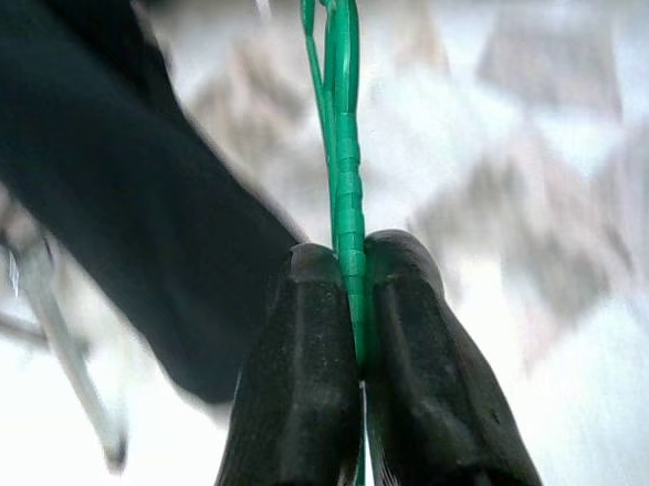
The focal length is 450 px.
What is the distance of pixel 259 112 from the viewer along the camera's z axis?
99.6cm

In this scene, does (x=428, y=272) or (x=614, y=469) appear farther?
(x=614, y=469)

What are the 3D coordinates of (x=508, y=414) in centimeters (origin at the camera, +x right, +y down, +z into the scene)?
(2.5, 2.3, 6.1)

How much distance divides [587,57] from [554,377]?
657mm

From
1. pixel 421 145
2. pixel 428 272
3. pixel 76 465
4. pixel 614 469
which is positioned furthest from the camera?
pixel 421 145

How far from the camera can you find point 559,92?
88.2 centimetres

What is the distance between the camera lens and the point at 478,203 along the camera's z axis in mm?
813

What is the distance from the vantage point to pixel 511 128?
0.867 meters

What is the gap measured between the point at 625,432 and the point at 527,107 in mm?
591

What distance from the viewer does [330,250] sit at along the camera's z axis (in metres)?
0.088

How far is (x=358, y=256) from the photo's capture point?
83mm

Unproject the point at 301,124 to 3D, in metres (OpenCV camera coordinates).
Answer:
(-0.051, -0.259, 0.959)

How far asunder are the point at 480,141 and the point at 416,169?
13.7 cm

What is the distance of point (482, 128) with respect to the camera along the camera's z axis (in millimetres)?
878

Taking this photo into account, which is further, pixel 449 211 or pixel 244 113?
pixel 244 113

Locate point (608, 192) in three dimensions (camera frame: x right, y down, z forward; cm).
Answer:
(50.2, -8.9, 78.5)

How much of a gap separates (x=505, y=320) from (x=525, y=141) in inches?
14.18

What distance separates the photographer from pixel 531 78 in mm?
906

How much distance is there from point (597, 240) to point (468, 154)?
0.887 feet

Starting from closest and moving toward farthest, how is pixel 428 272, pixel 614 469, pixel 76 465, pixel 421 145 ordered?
pixel 428 272 < pixel 614 469 < pixel 76 465 < pixel 421 145

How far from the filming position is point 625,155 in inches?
31.83

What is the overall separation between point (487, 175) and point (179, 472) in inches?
28.88

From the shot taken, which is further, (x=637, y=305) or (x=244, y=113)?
(x=244, y=113)
